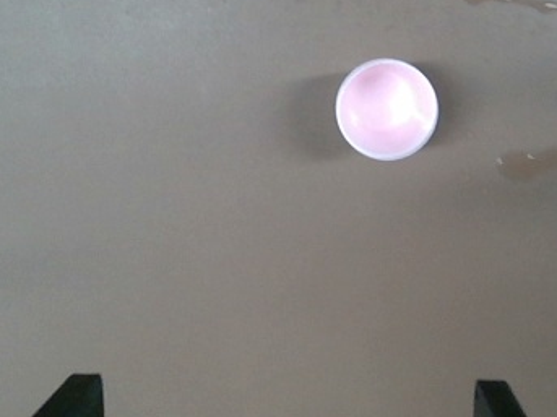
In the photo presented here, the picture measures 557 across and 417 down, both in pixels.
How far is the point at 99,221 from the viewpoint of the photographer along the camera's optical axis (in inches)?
24.15

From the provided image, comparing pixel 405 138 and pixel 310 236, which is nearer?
pixel 405 138

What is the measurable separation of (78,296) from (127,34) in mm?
257

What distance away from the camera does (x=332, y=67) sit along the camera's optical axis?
553 mm

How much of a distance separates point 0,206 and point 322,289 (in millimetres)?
316

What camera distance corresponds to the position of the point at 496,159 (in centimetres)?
56.0

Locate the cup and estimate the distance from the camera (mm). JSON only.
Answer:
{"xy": [387, 109], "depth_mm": 522}

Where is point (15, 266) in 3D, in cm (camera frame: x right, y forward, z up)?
(-25.4, 63.4, -5.6)

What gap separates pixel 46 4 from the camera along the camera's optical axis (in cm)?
56.4

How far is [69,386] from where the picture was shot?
0.149 metres

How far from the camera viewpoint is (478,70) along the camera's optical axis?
21.27 inches

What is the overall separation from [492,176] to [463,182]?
0.090 ft

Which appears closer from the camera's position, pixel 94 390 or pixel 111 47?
pixel 94 390

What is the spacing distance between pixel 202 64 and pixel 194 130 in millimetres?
61

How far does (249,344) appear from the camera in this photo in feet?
2.074

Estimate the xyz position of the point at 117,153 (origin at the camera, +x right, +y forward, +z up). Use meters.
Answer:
(-0.148, 0.594, 0.052)

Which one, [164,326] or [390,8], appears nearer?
[390,8]

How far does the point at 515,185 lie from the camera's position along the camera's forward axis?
22.21 inches
